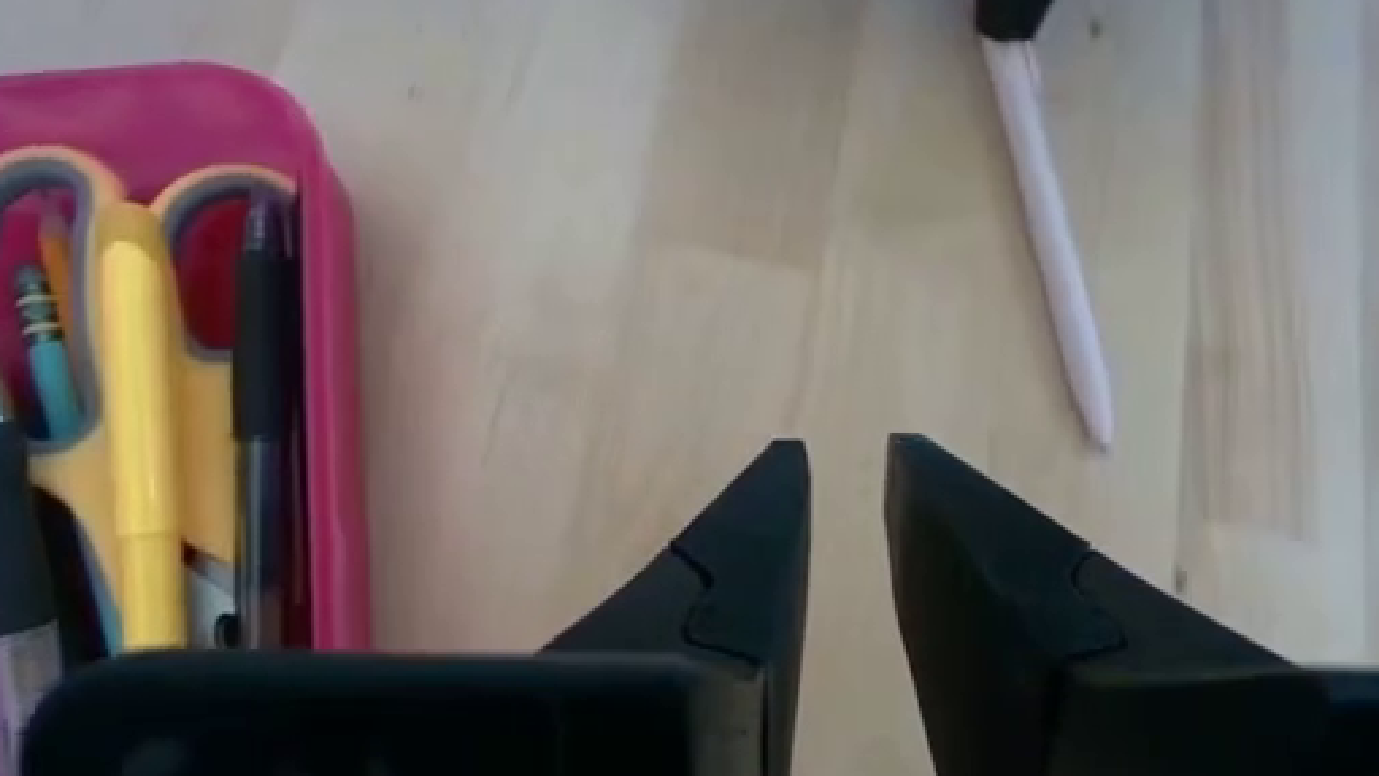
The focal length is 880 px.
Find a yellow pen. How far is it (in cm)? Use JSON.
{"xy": [136, 263], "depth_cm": 16.9}
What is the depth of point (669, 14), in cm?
23.0
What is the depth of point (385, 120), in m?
0.215
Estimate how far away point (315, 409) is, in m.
0.165
